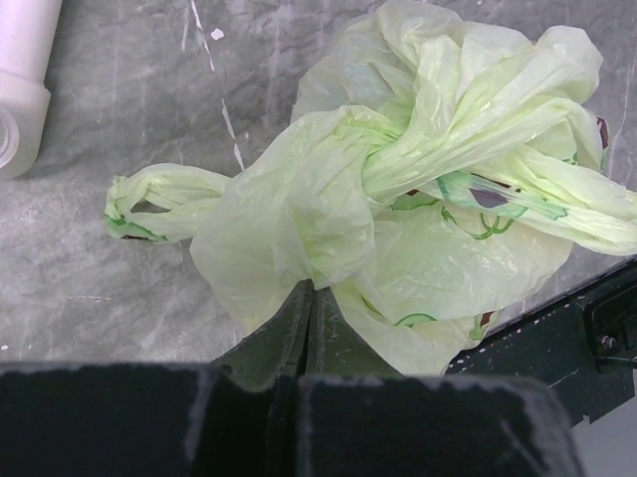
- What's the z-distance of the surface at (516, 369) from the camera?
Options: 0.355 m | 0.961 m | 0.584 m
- 0.355 m
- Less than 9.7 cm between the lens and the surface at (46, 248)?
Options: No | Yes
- No
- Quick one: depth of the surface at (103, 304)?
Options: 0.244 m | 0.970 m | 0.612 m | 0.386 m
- 0.244 m
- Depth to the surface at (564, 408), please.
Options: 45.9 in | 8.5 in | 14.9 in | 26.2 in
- 14.9 in
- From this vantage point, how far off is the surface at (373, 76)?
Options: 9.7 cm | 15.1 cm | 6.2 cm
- 15.1 cm
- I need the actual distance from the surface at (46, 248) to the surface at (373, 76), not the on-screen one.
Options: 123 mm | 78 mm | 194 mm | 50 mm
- 194 mm
